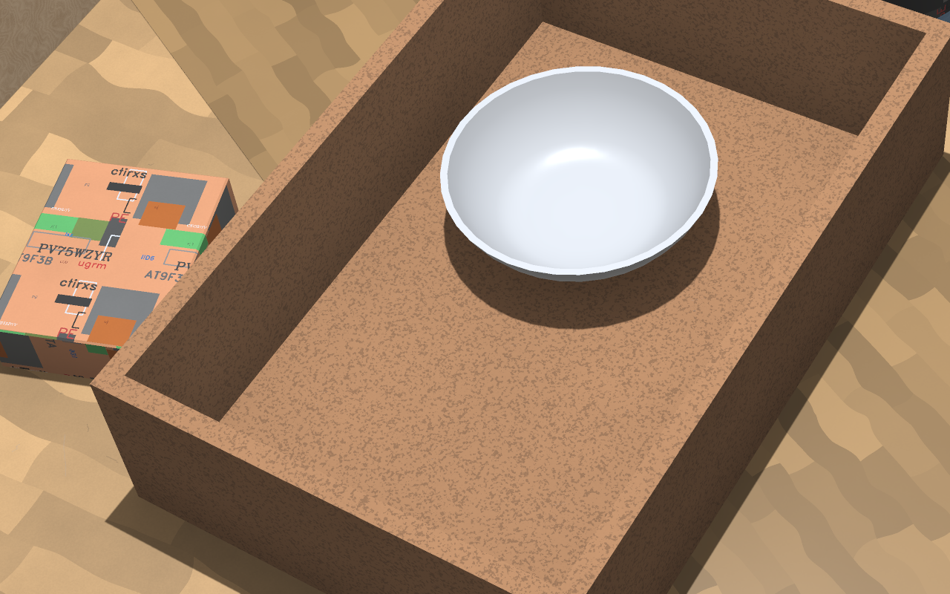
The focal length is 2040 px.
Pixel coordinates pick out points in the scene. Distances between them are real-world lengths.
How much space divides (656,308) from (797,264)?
0.10 m

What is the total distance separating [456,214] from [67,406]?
0.575ft

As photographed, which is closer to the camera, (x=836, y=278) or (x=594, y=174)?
(x=836, y=278)

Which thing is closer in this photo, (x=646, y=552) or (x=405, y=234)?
(x=646, y=552)

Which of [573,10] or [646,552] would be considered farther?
[573,10]

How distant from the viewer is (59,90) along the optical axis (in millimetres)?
937

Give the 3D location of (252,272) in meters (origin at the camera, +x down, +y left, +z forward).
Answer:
(-0.010, 0.086, 0.786)

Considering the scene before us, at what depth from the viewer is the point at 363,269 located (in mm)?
847

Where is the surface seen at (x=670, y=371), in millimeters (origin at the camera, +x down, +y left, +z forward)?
(29, -77, 799)

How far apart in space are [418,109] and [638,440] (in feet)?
0.57

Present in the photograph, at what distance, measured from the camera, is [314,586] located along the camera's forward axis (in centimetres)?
75.8

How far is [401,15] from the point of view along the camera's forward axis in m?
0.94

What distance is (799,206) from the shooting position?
0.84m

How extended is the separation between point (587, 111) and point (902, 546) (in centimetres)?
23.6

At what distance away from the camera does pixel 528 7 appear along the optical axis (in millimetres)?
907

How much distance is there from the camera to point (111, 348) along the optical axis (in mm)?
808

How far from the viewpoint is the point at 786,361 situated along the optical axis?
764 mm
